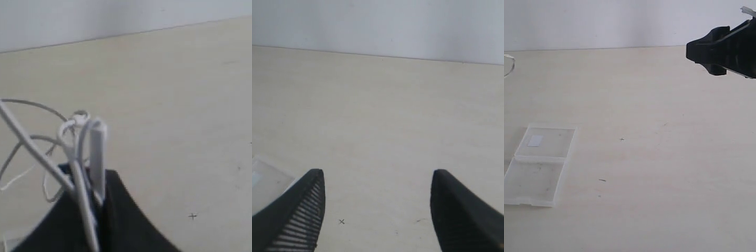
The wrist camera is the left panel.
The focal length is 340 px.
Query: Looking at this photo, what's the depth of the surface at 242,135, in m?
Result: Around 0.529 meters.
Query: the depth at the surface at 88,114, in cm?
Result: I'd estimate 50.4 centimeters.
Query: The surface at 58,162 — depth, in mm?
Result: The surface at 58,162 sits about 447 millimeters away.
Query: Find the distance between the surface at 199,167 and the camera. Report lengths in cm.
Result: It's about 47.4 centimeters away.
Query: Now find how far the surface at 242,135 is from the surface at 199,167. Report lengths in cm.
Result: Approximately 10.1 centimeters.
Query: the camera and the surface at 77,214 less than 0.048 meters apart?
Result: no
